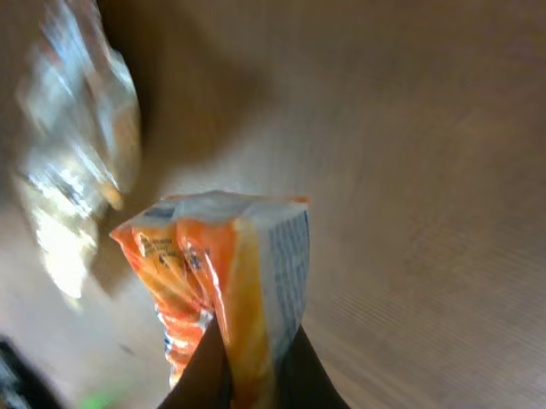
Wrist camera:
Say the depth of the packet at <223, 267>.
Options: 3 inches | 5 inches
3 inches
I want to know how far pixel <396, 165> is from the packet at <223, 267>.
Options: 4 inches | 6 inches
4 inches
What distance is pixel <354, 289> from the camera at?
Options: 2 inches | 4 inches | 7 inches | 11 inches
7 inches
